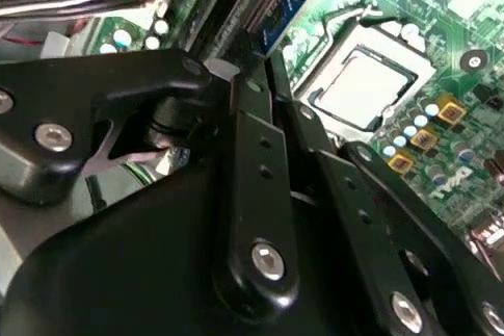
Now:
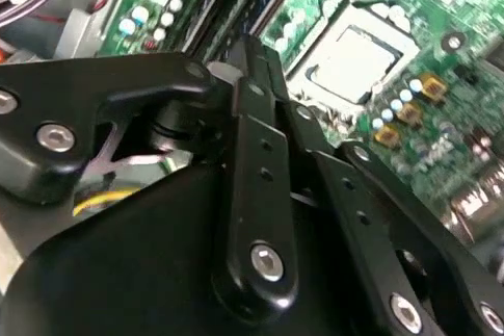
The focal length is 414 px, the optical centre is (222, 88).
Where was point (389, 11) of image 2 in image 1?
[401, 30]
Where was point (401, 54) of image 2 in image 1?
[415, 76]
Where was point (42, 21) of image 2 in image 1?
[16, 44]
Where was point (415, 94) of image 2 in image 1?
[430, 118]
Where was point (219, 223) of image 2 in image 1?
on the gripper
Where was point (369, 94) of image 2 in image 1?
[379, 118]
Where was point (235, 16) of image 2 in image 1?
[229, 37]
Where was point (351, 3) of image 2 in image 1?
[359, 21]
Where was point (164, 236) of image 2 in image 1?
on the gripper
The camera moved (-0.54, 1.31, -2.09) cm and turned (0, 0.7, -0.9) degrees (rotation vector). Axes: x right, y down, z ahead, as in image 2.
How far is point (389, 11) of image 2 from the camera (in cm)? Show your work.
In image 1: (401, 30)
Lens distortion: small
With the camera's turn undone = (401, 30) rotated by (0, -0.7, 0.9) degrees = (396, 33)
Parallax in y = 33 - 11 = 22 px
Pixels from centre = 33 - 88 = -55 px
Depth = (focal length * move down - pixels from centre * move ahead) / parallax = (414 * 1.31 - (-55) * (-2.09)) / 22 = (542.34 - 114.95) / 22 = 427.39 / 22 = 19.4 cm
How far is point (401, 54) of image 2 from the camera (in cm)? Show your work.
In image 1: (415, 76)
Lens distortion: small
With the camera's turn undone = (415, 76) rotated by (0, -0.7, 0.9) degrees = (409, 79)
Parallax in y = 79 - 54 = 25 px
Pixels from centre = 79 - 88 = -9 px
Depth = (focal length * move down - pixels from centre * move ahead) / parallax = (414 * 1.31 - (-9) * (-2.09)) / 25 = (542.34 - 18.81) / 25 = 523.53 / 25 = 20.9 cm
